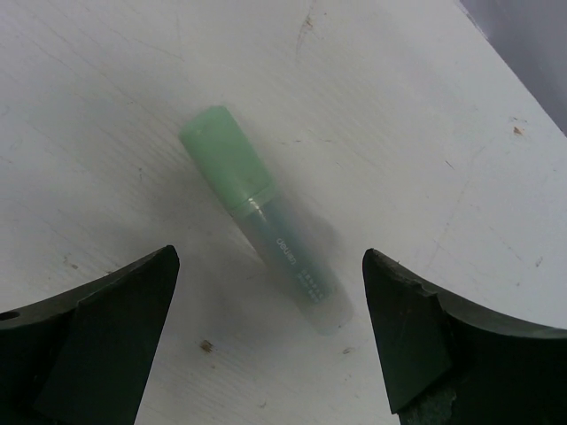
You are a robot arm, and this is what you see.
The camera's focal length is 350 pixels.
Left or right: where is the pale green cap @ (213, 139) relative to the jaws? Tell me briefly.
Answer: Left, as far as I can tell.
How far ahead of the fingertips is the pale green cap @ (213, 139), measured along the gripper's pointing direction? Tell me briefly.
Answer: Approximately 3.6 centimeters.
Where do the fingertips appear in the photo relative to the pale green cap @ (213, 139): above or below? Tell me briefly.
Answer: The fingertips appear below the pale green cap @ (213, 139) in the photo.
